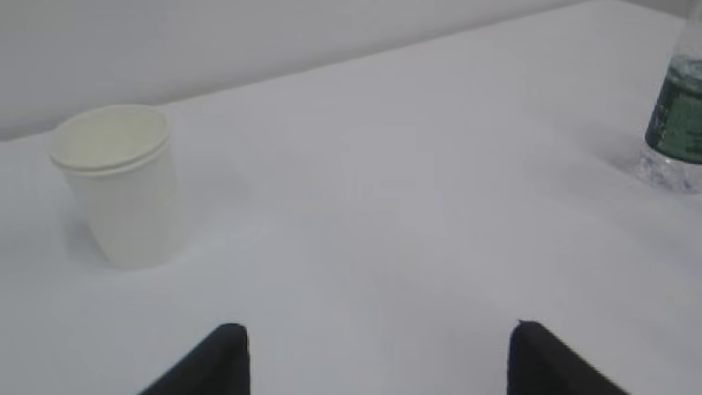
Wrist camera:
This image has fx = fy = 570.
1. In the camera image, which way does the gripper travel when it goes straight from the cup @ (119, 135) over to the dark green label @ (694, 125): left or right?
right
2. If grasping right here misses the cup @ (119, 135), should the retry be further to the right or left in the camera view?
left
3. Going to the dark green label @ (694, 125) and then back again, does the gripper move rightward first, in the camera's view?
yes
